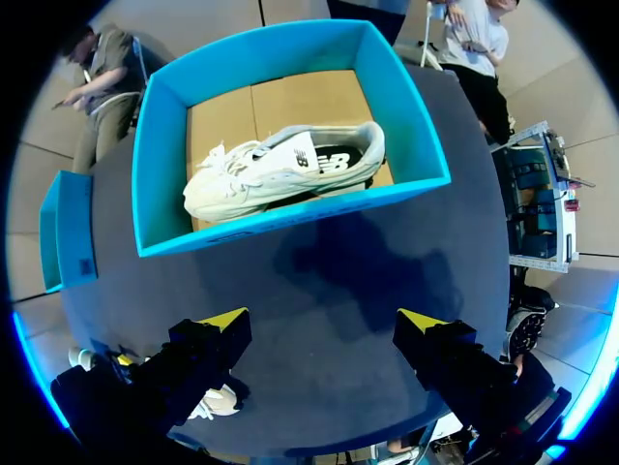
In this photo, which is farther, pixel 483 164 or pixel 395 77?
pixel 483 164

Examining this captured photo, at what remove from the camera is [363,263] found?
327 millimetres

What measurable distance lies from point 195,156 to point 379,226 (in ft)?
1.152

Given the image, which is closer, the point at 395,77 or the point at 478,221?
the point at 395,77

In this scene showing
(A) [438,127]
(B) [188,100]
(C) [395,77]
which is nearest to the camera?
(C) [395,77]

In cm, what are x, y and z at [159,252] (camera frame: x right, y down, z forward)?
(-18.7, 1.6, 17.7)

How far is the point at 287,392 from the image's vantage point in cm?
32.3

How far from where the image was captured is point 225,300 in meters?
0.312

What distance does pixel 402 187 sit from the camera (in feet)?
0.609

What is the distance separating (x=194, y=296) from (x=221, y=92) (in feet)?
1.297

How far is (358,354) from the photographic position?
33.0cm

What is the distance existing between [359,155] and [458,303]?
355 mm

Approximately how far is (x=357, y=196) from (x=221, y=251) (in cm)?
24.5

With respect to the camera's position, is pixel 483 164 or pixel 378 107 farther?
pixel 483 164

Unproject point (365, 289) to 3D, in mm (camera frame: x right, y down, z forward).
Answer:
(70, 85, 328)

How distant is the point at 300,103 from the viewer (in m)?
0.310

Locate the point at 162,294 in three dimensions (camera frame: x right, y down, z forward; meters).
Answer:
(-0.321, 0.111, 0.301)

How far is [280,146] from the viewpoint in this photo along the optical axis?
0.213 m

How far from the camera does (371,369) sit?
33.3 cm

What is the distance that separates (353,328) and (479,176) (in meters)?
0.420

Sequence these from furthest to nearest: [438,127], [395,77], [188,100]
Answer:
[438,127]
[188,100]
[395,77]

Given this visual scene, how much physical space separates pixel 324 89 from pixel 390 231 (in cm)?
29.1

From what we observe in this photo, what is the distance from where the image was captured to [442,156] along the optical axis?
190 millimetres
